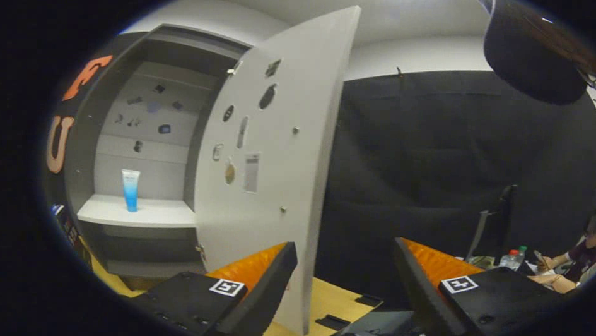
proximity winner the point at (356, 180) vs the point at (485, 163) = The point at (485, 163)
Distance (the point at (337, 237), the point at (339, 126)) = 68.7 centimeters
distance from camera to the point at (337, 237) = 98.7 centimeters
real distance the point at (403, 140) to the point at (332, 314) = 87.4 centimeters
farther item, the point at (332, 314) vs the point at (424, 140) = The point at (424, 140)
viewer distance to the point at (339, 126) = 111.3 centimeters
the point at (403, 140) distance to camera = 87.9 centimeters
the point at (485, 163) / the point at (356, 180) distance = 63.2 centimeters
